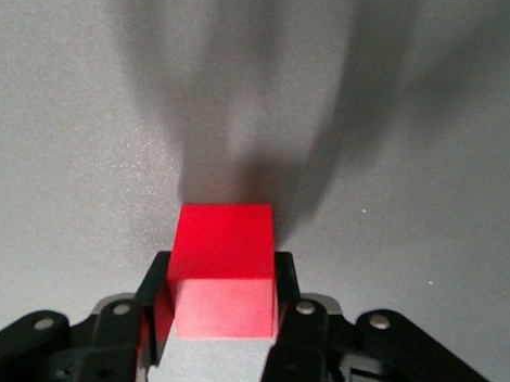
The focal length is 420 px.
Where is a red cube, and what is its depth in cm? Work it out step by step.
Pixel: (224, 268)
Endpoints: (222, 204), (222, 339)
Size in pixels = 339 - 204 = 135 px
True size ≈ 4.9 cm
Depth = focal length × true size / size in pixels = 420 × 4.9 / 135 = 15.2 cm
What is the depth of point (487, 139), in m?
0.14
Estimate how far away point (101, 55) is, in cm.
13.3
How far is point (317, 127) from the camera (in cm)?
14.5
